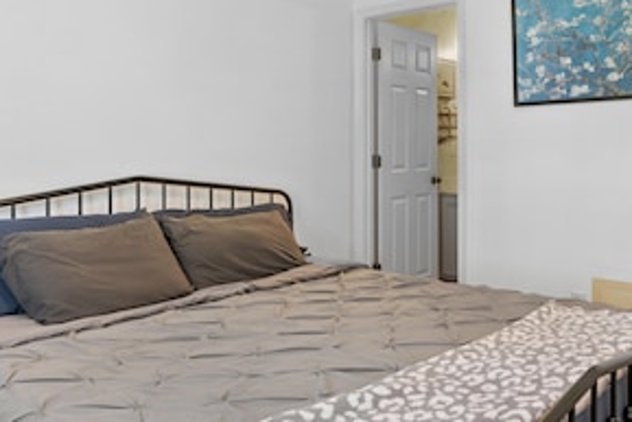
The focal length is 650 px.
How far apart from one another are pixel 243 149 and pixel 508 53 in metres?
1.65

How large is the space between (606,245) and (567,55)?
1045 mm

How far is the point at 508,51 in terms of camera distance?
371 cm

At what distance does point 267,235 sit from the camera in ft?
10.4

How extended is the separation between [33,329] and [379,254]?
8.99ft

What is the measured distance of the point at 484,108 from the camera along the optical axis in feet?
12.6

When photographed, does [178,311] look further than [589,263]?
No

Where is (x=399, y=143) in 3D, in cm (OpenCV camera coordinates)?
(63, -52, 481)

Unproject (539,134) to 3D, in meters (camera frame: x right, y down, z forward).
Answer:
(1.28, -0.44, 3.64)

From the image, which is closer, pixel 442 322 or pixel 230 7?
pixel 442 322

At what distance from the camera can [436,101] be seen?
524 cm

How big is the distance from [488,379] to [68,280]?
153 cm

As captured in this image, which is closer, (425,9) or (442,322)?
(442,322)

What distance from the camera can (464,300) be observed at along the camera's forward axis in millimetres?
2569

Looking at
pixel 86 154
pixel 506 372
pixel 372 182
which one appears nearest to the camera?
pixel 506 372

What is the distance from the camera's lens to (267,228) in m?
3.23

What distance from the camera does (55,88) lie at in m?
2.97

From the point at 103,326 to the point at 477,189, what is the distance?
94.5 inches

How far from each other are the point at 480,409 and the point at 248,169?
2.57 m

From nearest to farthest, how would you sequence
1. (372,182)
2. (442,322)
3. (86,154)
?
(442,322), (86,154), (372,182)

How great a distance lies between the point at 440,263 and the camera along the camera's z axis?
5.56 meters

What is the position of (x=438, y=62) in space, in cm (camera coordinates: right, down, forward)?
(105, -128, 542)

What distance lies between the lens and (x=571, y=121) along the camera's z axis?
3500 millimetres
